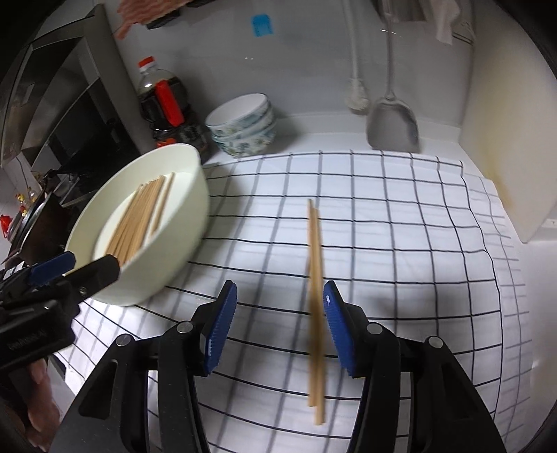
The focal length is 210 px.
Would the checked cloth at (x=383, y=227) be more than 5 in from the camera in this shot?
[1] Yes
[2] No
1
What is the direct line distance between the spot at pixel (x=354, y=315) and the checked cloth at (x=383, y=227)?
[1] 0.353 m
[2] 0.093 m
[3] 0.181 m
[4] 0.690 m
3
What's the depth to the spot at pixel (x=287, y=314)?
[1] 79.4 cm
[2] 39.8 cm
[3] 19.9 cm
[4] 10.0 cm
3
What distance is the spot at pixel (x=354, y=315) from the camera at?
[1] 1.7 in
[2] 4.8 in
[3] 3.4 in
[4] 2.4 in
3
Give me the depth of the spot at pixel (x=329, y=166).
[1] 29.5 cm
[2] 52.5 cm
1
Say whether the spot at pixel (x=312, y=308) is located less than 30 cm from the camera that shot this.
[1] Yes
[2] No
1
